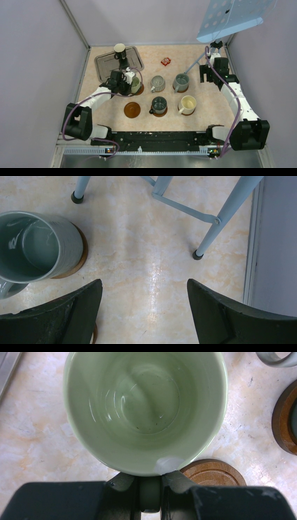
Input: Suppose you drive the end effector forward by 3 in. Would you still come up short of the grey-blue cup at (31, 246)?
Output: Yes.
Input: Left or right: which way must the jaws travel to line up with the grey-blue cup at (31, 246)?
Output: Compared with the jaws, the grey-blue cup at (31, 246) is off to the left.
